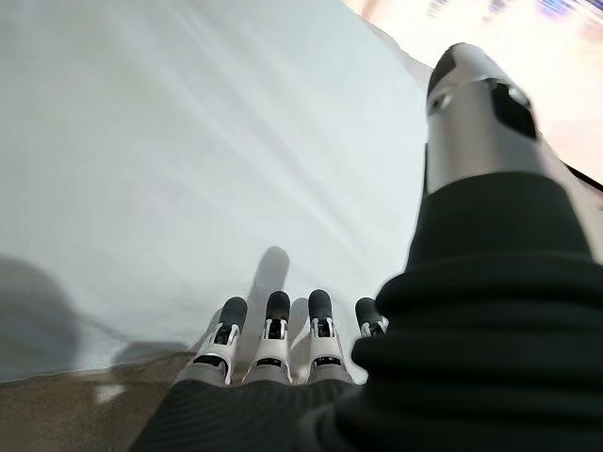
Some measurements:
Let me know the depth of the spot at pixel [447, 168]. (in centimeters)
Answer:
6.3 centimeters
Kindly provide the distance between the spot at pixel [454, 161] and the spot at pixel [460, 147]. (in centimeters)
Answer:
0.3 centimeters
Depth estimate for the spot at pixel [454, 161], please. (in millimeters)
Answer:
63 millimeters
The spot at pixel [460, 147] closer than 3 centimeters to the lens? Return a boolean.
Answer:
false
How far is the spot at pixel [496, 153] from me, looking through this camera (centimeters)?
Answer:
5.8 centimeters
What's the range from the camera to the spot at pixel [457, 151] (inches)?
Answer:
2.5 inches
